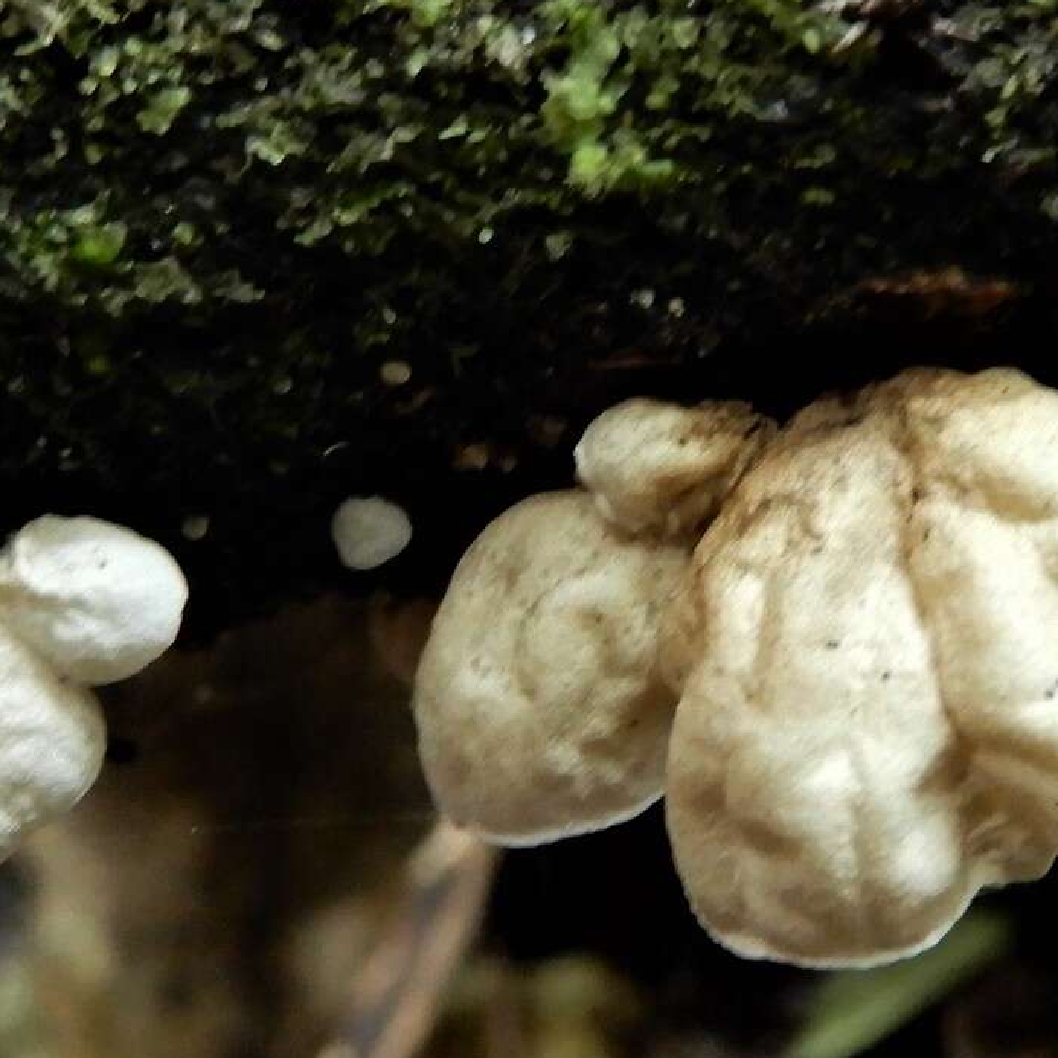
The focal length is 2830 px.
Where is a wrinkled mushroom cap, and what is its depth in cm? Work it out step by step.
Location: (817, 718)
Opposite edges: (799, 419), (842, 962)
Apparent span = sqrt((842 - 799)^2 + (962 - 419)^2) = 545 px
Real span: about 1.2 cm
Depth = focal length * real span / apparent span = 2830 * 1.2 / 545 = 6.2 cm
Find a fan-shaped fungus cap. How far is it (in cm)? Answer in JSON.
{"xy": [936, 673], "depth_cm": 6.0}
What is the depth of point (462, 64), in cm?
6.1
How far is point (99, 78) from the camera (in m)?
0.061
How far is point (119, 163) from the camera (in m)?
0.062
